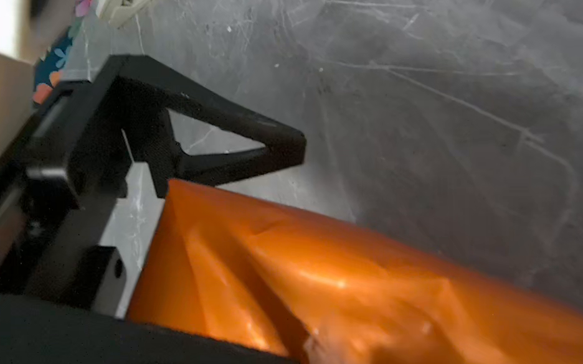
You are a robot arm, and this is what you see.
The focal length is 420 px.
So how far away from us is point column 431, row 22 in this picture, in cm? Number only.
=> 25.8
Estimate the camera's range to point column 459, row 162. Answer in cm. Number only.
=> 23.4
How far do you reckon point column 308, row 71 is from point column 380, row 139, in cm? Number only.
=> 7.5
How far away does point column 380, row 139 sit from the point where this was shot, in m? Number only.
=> 0.260
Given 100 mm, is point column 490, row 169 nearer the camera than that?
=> No
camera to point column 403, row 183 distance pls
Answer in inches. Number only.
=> 9.8
